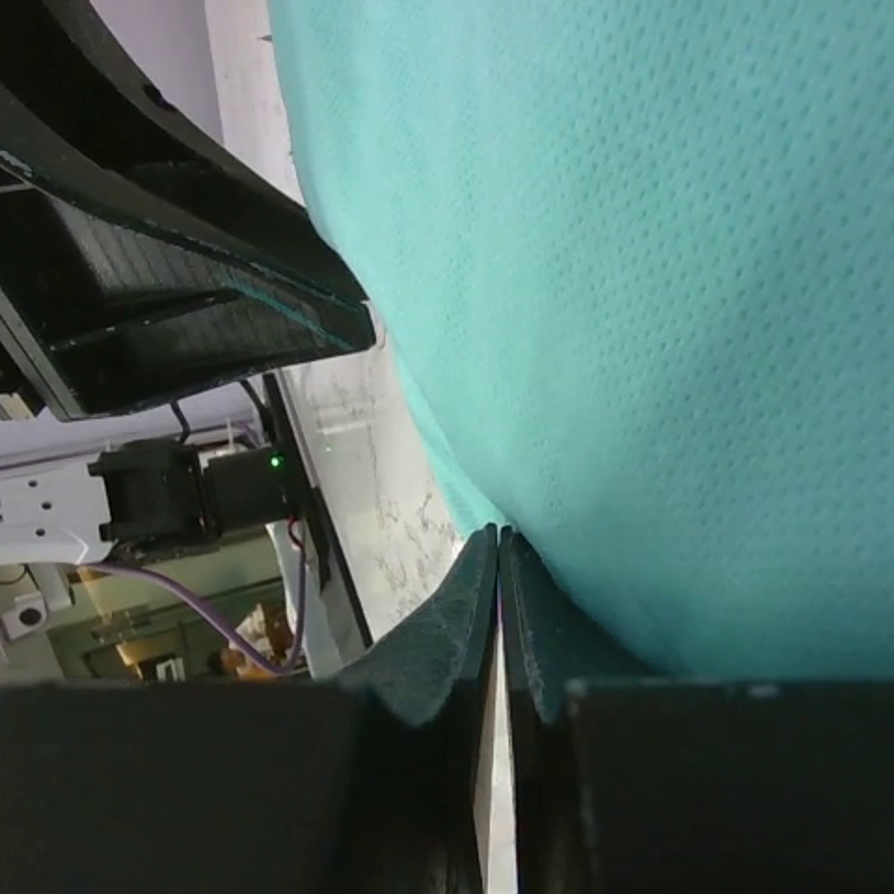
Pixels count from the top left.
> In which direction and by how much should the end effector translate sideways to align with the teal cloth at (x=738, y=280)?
right 2.5 centimeters
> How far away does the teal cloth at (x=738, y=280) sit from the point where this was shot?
7.5 centimeters
